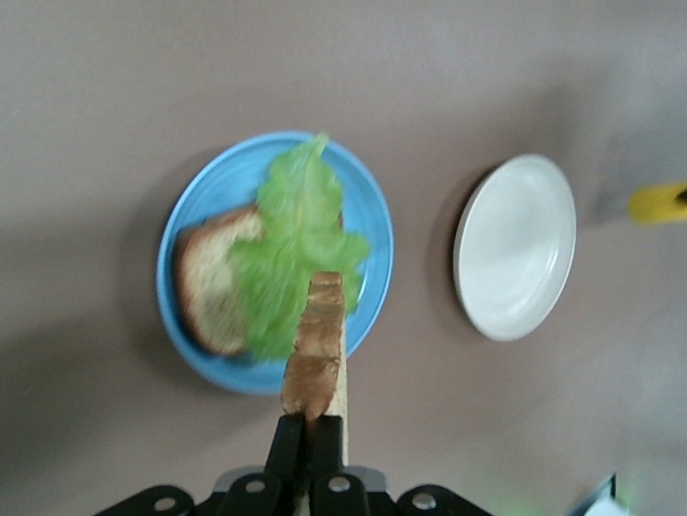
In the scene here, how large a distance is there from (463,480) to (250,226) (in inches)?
16.87

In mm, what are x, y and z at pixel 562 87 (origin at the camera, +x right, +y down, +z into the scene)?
(255, -198, 594)

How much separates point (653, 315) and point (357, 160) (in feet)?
2.204

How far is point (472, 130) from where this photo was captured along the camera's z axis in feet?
1.709

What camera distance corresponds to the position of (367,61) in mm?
435

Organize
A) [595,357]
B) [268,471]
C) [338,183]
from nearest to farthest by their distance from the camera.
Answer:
[268,471], [338,183], [595,357]

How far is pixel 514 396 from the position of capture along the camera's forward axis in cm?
64.7

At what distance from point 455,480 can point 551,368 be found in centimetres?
20.3

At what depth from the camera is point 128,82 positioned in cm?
33.2

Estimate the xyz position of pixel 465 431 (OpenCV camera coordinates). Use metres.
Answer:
(0.143, 0.204, 0.602)

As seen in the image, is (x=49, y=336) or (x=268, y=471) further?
(x=49, y=336)

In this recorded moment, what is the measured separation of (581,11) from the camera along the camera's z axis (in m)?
0.592

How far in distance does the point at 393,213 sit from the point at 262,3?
210mm

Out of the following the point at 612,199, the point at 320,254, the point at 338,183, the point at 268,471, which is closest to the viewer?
the point at 268,471

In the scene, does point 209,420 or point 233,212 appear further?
point 209,420

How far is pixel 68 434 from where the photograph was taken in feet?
1.142

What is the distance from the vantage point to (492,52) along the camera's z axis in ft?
1.699

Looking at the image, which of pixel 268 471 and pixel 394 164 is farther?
pixel 394 164

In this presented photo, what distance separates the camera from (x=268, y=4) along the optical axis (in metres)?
0.376

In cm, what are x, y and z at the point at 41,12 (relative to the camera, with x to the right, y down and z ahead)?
(-17.9, -14.5, 29.8)

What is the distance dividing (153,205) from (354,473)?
0.276 meters

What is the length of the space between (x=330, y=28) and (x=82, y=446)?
36.4cm

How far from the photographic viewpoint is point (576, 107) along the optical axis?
61.8 cm
